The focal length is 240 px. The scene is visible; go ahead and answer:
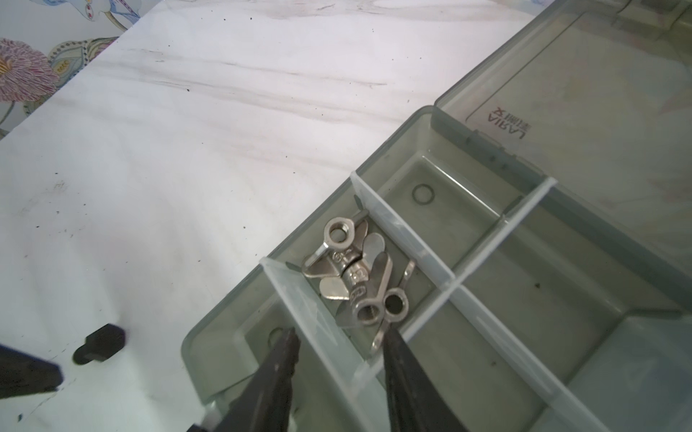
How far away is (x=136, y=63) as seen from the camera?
0.333 metres

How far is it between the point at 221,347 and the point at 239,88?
236 mm

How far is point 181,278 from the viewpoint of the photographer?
0.668 ft

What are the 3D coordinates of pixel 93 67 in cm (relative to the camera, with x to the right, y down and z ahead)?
(-36.2, -19.0, 35.9)

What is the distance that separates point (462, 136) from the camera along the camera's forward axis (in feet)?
0.467

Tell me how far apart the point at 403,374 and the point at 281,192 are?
164 millimetres

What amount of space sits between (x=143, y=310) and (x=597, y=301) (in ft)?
1.031

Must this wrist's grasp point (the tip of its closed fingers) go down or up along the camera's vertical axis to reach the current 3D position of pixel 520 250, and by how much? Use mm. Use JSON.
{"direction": "up", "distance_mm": 23}

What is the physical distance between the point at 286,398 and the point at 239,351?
0.337ft

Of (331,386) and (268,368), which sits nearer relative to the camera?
(268,368)

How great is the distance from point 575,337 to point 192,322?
0.250 metres

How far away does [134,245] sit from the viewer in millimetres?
227

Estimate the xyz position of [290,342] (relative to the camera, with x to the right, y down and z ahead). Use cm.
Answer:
(-1.7, 4.6, 8.6)

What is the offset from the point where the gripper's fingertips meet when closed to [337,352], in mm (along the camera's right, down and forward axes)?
(1, 19, 26)

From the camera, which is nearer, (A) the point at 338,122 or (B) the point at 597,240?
(B) the point at 597,240

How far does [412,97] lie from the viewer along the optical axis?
21.1 centimetres

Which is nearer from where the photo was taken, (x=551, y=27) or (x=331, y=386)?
(x=331, y=386)

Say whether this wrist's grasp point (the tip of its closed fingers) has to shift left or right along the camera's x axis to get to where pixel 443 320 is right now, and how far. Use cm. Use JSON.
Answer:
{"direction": "right", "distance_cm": 6.6}

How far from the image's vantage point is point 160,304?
200mm

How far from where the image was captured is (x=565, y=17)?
198mm

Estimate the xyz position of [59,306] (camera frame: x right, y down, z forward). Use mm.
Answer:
(-256, 90, 223)

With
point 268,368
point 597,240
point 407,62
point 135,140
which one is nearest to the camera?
point 268,368

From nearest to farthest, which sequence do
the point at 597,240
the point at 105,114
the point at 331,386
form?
the point at 597,240 → the point at 331,386 → the point at 105,114

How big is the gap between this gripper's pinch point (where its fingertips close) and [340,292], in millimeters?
66

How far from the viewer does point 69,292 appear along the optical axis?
226mm

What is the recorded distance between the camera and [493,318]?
9.7cm

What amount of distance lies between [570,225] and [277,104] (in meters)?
0.241
